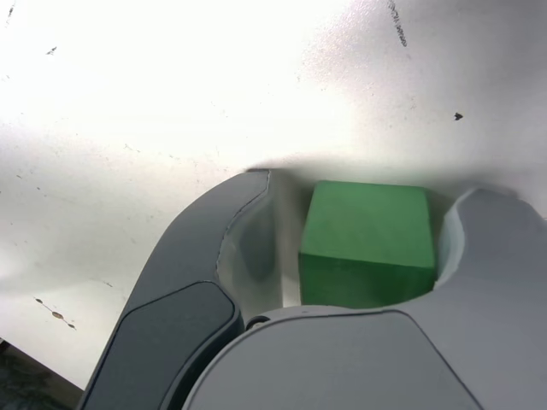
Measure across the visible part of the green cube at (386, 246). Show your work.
Actual size ≈ 3.9 cm
Edges: (301, 241), (435, 250)
Apparent size = √((435 - 301)² + (250 - 241)²) = 134 px
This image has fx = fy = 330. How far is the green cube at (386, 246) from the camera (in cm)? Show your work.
Distance from the camera = focal length · actual size / apparent size = 330 · 3.9 / 134 = 9.6 cm
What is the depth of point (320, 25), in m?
0.097
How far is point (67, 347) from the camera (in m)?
0.341
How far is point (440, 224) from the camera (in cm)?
12.9
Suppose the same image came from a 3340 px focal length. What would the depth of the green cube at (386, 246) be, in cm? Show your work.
Distance from the camera = focal length · actual size / apparent size = 3340 · 3.9 / 134 = 97.2 cm
